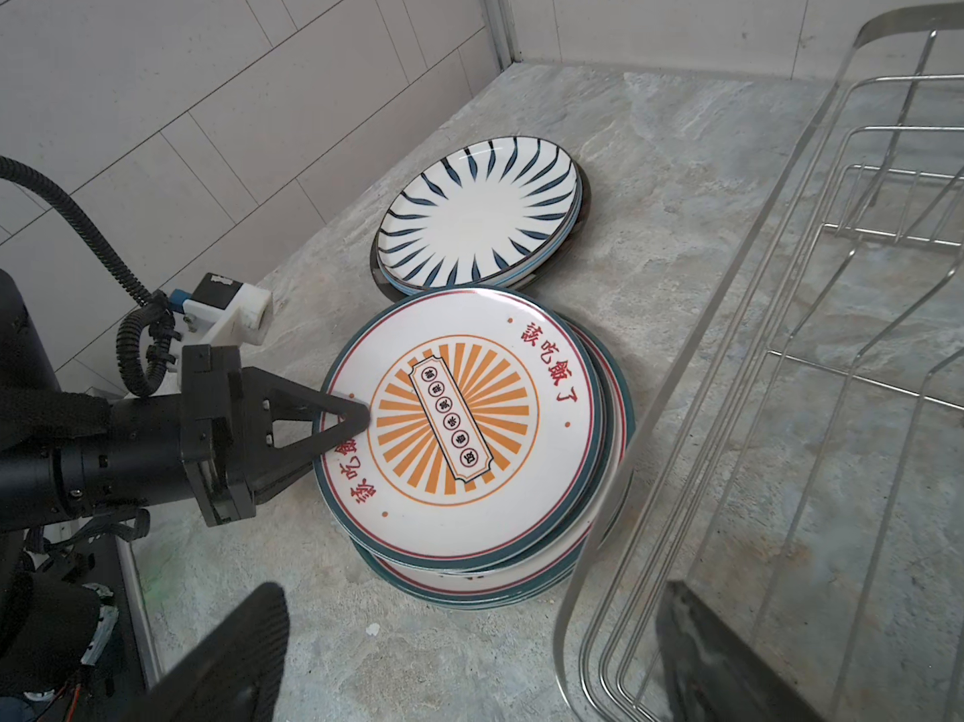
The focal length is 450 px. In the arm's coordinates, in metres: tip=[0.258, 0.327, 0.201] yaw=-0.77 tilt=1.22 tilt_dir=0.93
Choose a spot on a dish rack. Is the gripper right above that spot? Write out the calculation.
Dish rack: at (879, 447)
Going straight down, the gripper lands at: (578, 710)
Error right in the picture ≈ 0.181 m
Error up in the picture ≈ 0.099 m
Picture right, in the arm's axes = (cos(yaw), sin(yaw)) = (cos(-0.77), sin(-0.77)) = (0.718, -0.696)
Picture up, in the arm's axes = (-sin(yaw), cos(yaw)) = (0.696, 0.718)
Move = error right · picture right + error up · picture up = 0.181 · (0.718, -0.696) + 0.099 · (0.696, 0.718) = (0.199, -0.055) m
Target = tip + move = (0.258, 0.327) + (0.199, -0.055) = (0.457, 0.272) m
Distance to move = √(0.199² + (-0.055)²) = 0.206 m
Lined up (within 0.02 m)? 0.206 ≥ 0.02, so no
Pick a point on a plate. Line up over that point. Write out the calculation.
Plate: at (467, 368)
Going straight down, the gripper lands at: (578, 710)
Error right in the picture ≈ -0.037 m
Error up in the picture ≈ 0.175 m
Picture right, in the arm's axes = (cos(yaw), sin(yaw)) = (cos(-0.77), sin(-0.77)) = (0.718, -0.696)
Picture up, in the arm's axes = (-sin(yaw), cos(yaw)) = (0.696, 0.718)
Move = error right · picture right + error up · picture up = -0.037 · (0.718, -0.696) + 0.175 · (0.696, 0.718) = (0.095, 0.151) m
Target = tip + move = (0.258, 0.327) + (0.095, 0.151) = (0.353, 0.478) m
Distance to move = √(0.095² + 0.151²) = 0.178 m
Already lined up (within 0.02 m)? 0.178 ≥ 0.02, so no
